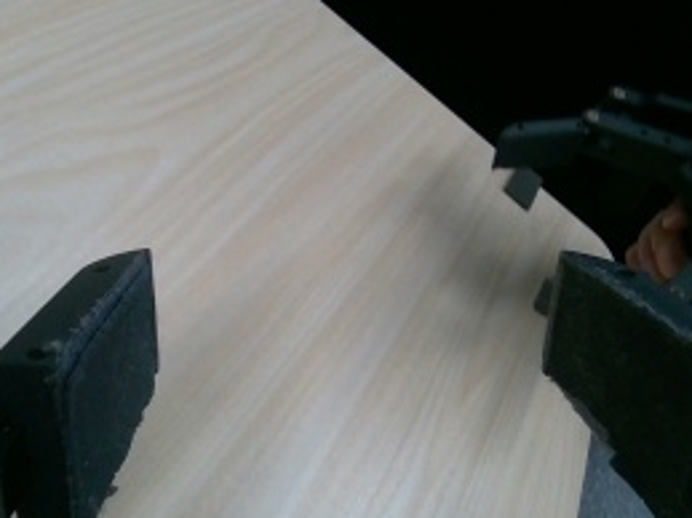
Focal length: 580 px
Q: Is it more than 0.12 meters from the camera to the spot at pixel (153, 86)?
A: yes
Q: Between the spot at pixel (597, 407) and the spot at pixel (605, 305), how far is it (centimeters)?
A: 1.5
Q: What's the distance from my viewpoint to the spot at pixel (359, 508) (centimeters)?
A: 20.2
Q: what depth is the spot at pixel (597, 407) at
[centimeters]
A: 9.0
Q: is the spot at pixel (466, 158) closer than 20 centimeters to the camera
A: no
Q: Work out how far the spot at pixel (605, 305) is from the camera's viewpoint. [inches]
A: 3.5
